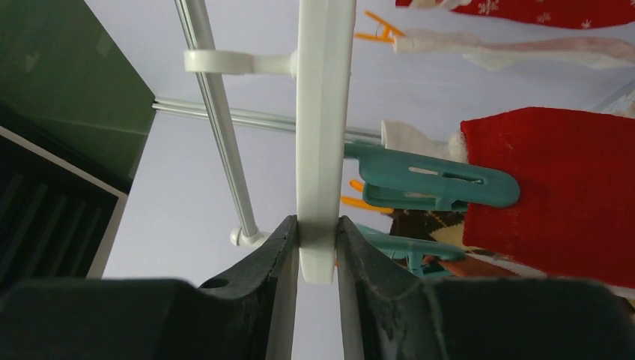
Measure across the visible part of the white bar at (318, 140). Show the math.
Real size ≈ 1.7 cm
Opposite edges: (296, 139), (344, 142)
Size in the image = √((344 − 296)² + (142 − 139)²) = 48 px
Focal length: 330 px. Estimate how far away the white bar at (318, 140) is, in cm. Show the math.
Distance = focal length × real size / size in the image = 330 × 1.7 / 48 = 11.7 cm
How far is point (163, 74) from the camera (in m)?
0.753
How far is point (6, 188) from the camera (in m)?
1.589
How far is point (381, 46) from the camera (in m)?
0.541
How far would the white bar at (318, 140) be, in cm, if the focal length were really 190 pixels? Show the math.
Distance = focal length × real size / size in the image = 190 × 1.7 / 48 = 6.7 cm
